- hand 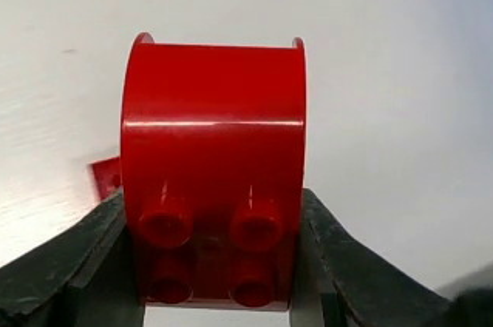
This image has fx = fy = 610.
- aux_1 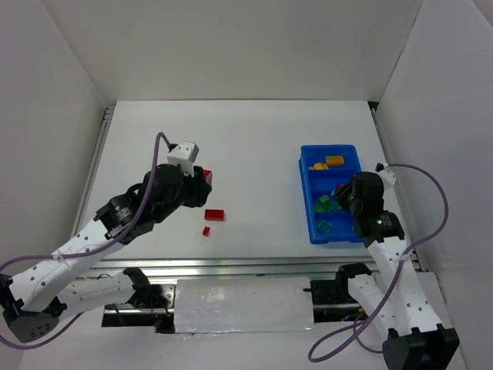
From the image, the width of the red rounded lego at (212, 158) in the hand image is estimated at 3.2 centimetres.
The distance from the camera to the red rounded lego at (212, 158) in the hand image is 10.6 centimetres.
